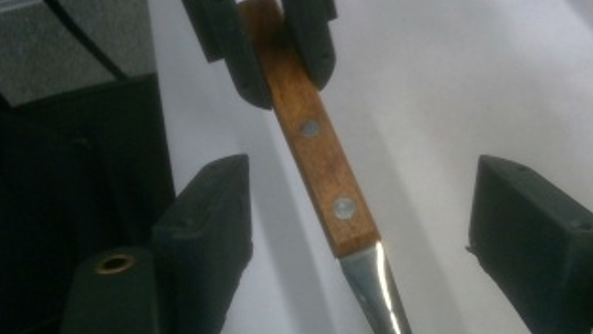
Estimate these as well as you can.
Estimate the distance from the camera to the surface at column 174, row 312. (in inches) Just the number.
2.8

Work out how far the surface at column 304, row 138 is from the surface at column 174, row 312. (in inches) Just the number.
2.4

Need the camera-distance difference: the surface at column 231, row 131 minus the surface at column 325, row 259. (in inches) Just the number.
1.1

